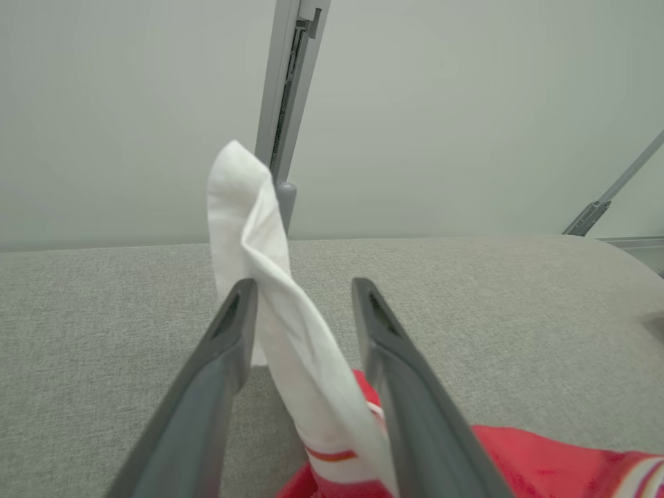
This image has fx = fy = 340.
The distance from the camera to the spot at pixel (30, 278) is 8.6 in.
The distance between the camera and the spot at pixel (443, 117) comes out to 25.5 in.
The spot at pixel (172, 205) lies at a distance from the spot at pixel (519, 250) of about 21.2 in.
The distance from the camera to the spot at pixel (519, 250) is 16.9 in.
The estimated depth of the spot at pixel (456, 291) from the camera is 12.6 in.
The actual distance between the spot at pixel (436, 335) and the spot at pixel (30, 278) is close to 11.7 in.
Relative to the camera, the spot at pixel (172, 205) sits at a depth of 22.8 in.
